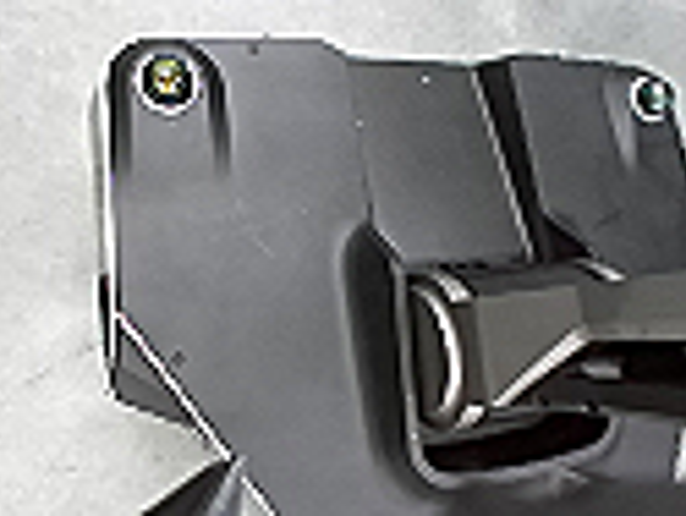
1. Between the surface at (x=348, y=129) and the surface at (x=546, y=474), what's the distance? Answer in centimetres. Number only.
35.9
2. Find the depth of the surface at (x=304, y=332). Answer in centimetres. Number only.
41.5
3. Camera distance of the surface at (x=161, y=101)? Answer in centimetres. Number only.
41.7
4. Estimate the camera's range to the surface at (x=238, y=68). Answer in centimetres. Number only.
45.4
5. Find which of the surface at (x=546, y=474) and the surface at (x=79, y=266) lies farther from the camera.
surface at (x=79, y=266)
